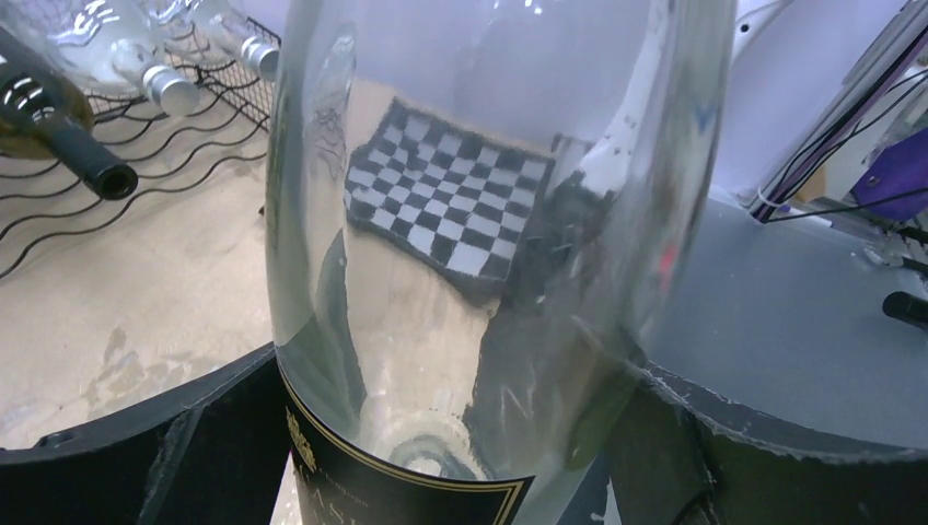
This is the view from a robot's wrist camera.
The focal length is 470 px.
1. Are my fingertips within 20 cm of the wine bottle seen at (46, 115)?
no
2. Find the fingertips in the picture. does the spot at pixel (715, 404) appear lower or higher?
lower
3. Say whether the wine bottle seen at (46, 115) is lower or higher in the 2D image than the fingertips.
higher
